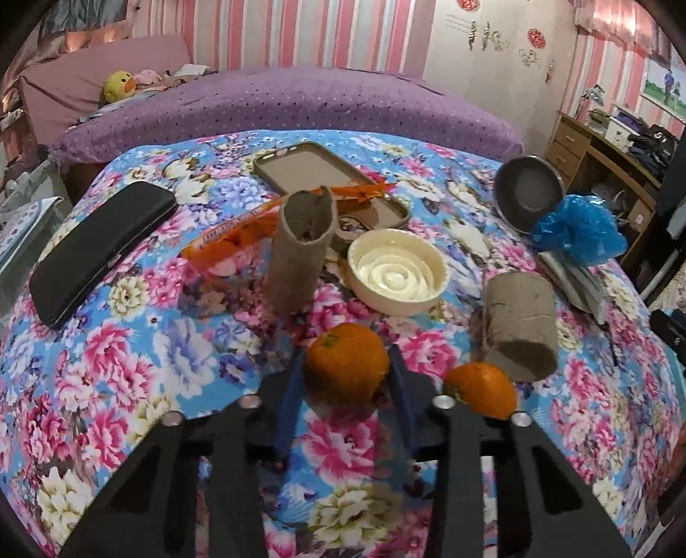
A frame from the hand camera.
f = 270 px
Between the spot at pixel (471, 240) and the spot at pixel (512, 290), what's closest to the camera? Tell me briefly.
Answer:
Should be the spot at pixel (512, 290).
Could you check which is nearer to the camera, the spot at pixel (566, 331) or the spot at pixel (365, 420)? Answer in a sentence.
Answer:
The nearer one is the spot at pixel (365, 420).
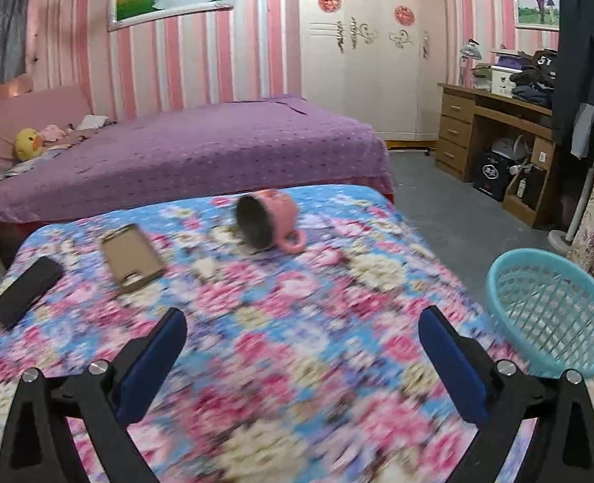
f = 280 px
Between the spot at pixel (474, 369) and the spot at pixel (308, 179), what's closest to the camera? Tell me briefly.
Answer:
Should be the spot at pixel (474, 369).
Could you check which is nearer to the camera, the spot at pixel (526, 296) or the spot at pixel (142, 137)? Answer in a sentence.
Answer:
The nearer one is the spot at pixel (526, 296).
